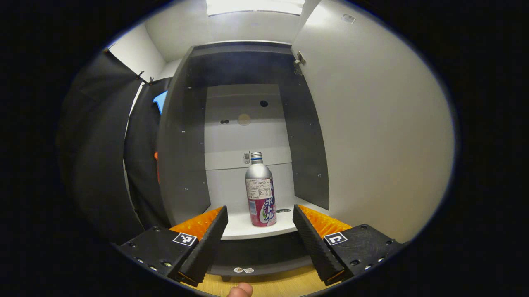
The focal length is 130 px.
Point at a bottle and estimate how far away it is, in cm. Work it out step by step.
Pixel: (260, 192)
Edges: (246, 191), (273, 188)
Size in pixels = sqrt((273 - 246)**2 + (191 - 188)**2) = 27 px
Actual size ~ 5.6 cm
Depth = focal length * actual size / size in pixels = 130 * 5.6 / 27 = 27.0 cm
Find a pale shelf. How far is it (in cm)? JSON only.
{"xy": [244, 229], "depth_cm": 24.5}
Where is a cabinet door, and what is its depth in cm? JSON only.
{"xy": [372, 136], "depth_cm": 14.6}
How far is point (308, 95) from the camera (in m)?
0.323
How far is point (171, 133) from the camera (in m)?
0.227
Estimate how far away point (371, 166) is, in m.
0.149
